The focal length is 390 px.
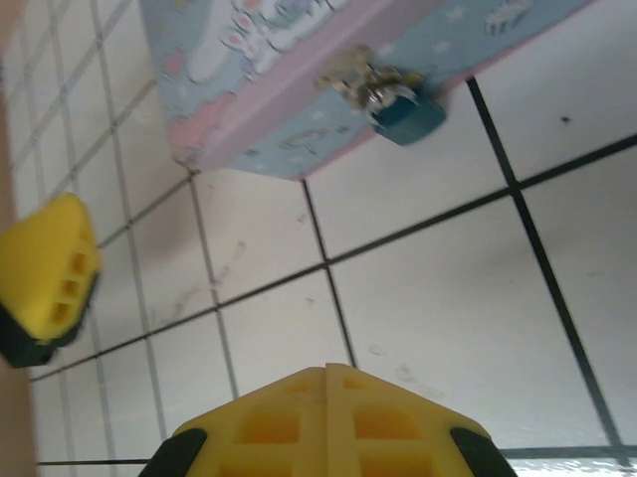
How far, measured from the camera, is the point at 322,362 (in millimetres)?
215

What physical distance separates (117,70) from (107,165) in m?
0.090

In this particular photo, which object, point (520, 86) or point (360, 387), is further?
point (520, 86)

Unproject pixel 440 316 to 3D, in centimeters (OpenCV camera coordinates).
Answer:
(5.4, 3.3, 17.5)

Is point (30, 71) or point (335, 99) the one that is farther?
point (30, 71)

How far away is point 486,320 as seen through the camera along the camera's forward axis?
0.534 feet

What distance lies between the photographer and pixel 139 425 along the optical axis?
1.099 feet

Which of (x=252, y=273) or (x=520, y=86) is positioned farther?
(x=252, y=273)

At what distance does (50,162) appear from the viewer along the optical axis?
475mm

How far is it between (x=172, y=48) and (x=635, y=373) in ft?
0.730

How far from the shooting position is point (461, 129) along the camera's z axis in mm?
170

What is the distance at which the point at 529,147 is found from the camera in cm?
15.4

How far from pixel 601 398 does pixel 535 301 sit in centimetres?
3.9

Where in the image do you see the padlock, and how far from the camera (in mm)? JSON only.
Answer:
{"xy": [406, 111], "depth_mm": 157}

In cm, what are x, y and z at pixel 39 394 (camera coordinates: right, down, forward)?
(-35.1, 19.1, 49.0)

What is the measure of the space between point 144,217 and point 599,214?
1.037ft

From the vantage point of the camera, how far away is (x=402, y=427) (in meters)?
0.071

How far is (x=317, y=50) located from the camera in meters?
0.125
